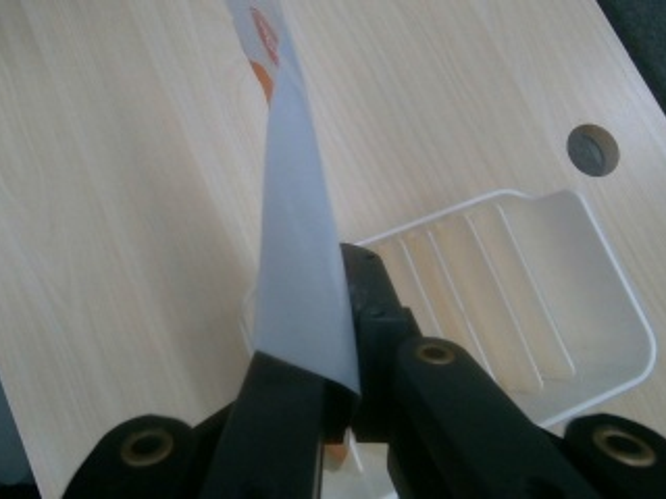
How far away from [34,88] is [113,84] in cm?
6.3

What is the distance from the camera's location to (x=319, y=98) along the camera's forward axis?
1.258 feet

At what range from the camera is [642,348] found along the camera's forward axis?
0.285 m

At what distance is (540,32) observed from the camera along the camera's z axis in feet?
1.418

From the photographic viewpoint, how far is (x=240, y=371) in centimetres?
33.0

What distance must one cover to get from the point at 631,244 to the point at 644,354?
15.4 centimetres

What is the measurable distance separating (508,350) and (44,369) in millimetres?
323

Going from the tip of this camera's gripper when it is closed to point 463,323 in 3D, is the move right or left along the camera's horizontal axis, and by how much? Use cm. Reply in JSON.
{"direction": "right", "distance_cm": 9.0}

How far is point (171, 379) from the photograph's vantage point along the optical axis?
321 millimetres

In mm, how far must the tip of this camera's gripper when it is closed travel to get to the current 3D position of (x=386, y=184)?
276

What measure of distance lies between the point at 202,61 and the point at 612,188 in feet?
1.212

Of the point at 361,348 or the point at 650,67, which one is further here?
the point at 650,67

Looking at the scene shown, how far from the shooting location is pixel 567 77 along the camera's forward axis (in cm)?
42.7

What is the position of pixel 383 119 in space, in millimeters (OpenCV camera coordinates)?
(42, -111, 390)

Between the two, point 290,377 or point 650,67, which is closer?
point 290,377

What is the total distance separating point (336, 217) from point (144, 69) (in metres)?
0.202

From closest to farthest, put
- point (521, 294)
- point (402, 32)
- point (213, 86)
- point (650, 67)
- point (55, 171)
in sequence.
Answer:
1. point (521, 294)
2. point (55, 171)
3. point (213, 86)
4. point (402, 32)
5. point (650, 67)

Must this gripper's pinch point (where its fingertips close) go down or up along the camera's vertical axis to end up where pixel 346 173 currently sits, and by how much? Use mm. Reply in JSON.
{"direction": "up", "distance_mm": 69}

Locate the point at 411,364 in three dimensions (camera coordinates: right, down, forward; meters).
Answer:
(0.012, 0.018, 0.071)

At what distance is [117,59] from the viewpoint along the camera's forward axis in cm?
36.1

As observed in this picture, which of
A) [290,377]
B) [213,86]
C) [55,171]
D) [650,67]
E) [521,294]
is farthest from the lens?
[650,67]

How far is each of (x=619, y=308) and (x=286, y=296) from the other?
28.5 cm

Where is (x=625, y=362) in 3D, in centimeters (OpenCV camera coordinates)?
(17.7, 6.9, 29.1)

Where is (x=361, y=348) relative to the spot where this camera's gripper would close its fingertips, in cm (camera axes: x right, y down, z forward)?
(0.6, 1.1, -3.4)

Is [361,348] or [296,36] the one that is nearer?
[361,348]

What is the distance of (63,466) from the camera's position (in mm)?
298

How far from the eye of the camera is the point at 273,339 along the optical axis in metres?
0.076
